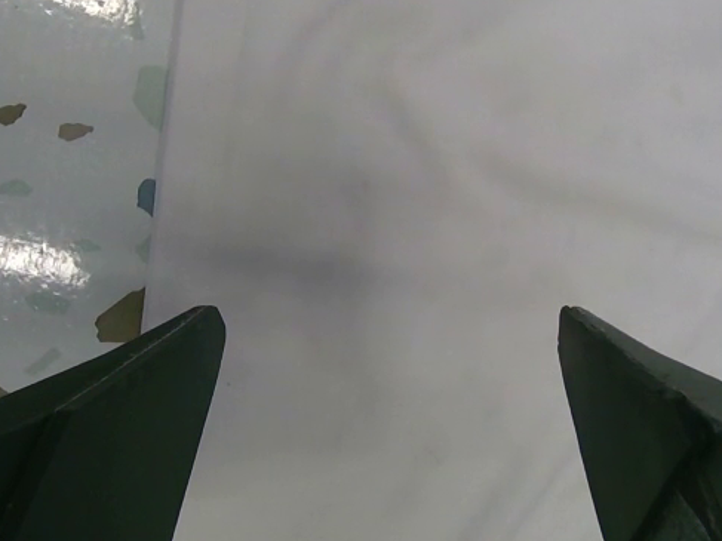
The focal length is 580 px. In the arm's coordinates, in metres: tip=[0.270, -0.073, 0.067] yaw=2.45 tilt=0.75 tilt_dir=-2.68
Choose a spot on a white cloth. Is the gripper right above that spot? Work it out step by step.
White cloth: pixel (488, 95)
Going straight down, the gripper lands at: (334, 265)
Gap right in the image ≈ 0.058 m
Gap up in the image ≈ 0.060 m
Image right, in the arm's axes = (cos(yaw), sin(yaw)) = (cos(2.45), sin(2.45)) = (-0.770, 0.638)
Image up, in the arm's axes = (-sin(yaw), cos(yaw)) = (-0.638, -0.770)
Move = gap right × image right + gap up × image up = 0.058 × (-0.770, 0.638) + 0.060 × (-0.638, -0.770) = (-0.083, -0.009) m
Target = tip + move = (0.270, -0.073) + (-0.083, -0.009) = (0.187, -0.082) m
Length of the move = √((-0.083)² + (-0.009)²) = 0.083 m
Lined up (within 0.02 m)? 0.083 ≥ 0.02, so no
